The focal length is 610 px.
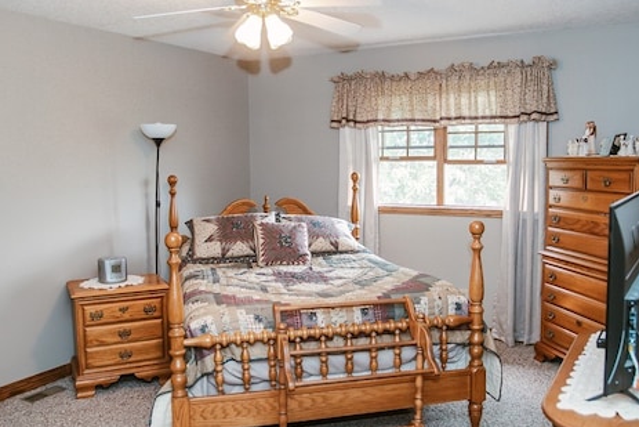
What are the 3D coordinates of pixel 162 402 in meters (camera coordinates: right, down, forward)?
(-0.73, 0.88, 2.84)

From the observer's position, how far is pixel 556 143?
4.55 m

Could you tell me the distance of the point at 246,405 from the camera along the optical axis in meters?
2.83

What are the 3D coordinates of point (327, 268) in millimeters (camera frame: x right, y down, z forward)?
(54, 359, 3964)

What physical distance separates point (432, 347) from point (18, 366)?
8.47 ft

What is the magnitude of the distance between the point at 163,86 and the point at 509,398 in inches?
132

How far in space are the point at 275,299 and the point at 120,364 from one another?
132 cm

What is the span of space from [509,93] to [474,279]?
6.79 ft

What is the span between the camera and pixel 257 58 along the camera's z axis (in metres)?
5.49

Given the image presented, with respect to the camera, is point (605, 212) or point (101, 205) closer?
point (605, 212)

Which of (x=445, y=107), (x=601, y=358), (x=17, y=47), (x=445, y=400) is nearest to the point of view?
(x=601, y=358)

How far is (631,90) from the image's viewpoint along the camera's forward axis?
167 inches

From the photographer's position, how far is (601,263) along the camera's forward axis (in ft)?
11.9

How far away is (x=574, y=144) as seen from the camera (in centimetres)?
419

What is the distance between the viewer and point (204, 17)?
12.8ft

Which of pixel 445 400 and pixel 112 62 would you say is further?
pixel 112 62

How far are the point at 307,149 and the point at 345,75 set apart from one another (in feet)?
2.46

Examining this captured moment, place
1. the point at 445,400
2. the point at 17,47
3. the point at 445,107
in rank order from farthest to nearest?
the point at 445,107 > the point at 17,47 > the point at 445,400

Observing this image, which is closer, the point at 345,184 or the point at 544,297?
the point at 544,297

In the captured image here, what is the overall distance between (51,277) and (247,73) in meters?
2.61

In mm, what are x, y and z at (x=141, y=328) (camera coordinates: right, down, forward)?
(-1130, 728, 3875)

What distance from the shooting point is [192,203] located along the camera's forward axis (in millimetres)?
5100

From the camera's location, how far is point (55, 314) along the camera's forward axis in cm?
404
